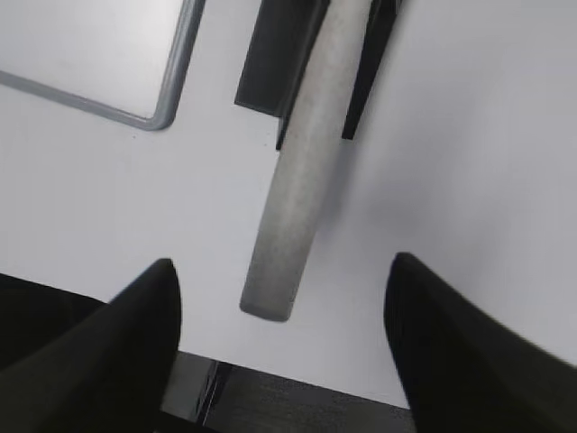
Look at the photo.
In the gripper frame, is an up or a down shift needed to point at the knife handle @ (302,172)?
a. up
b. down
a.
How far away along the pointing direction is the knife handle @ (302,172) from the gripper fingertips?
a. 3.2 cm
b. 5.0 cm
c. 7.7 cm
a.
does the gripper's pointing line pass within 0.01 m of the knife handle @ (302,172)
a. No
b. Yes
a.
